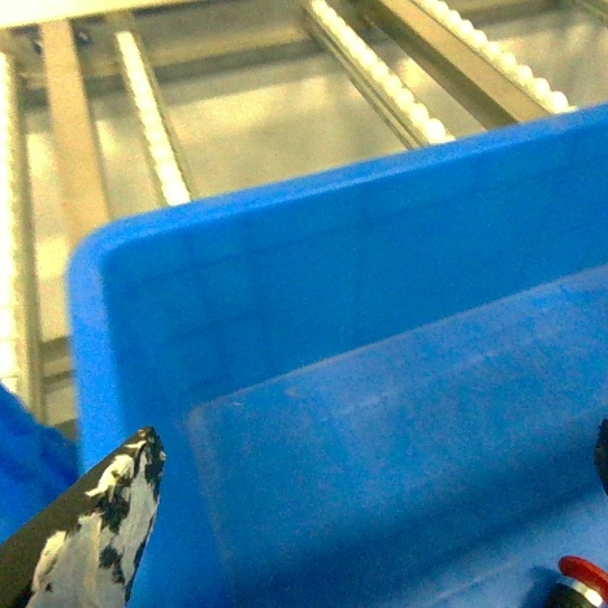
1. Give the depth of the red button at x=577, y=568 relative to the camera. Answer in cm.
28.2 cm
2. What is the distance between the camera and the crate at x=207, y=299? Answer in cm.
28.2 cm
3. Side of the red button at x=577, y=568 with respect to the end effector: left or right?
Right
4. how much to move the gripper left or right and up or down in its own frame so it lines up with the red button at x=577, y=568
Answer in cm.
Right 11.8 cm, down 18.4 cm
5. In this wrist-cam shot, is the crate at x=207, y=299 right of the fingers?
No
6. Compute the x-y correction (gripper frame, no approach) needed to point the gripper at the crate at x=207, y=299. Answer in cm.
Left 7.9 cm, down 6.0 cm
